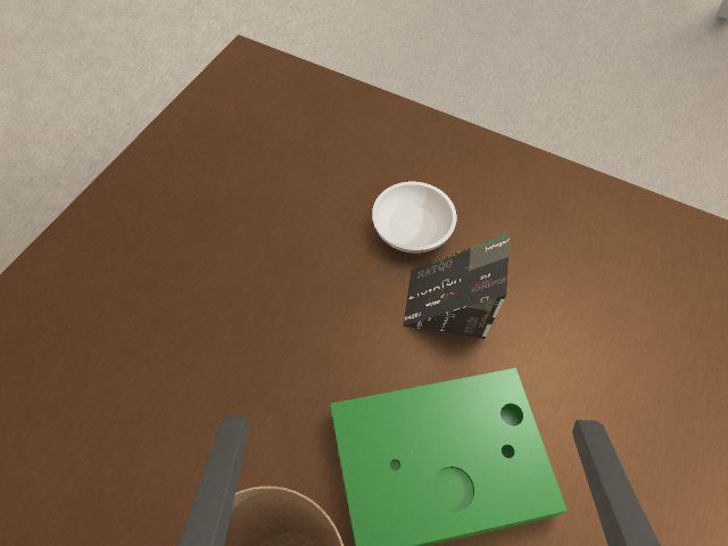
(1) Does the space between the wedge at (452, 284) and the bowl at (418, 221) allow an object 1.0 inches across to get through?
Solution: no
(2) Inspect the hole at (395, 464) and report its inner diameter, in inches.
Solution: 0.3 inches
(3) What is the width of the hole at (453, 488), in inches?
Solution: 1.2 inches
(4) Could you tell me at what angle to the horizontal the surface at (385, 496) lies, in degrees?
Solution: 0 deg
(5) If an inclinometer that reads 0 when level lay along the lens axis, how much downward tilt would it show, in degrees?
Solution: 60 deg
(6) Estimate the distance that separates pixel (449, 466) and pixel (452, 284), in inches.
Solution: 5.8 inches
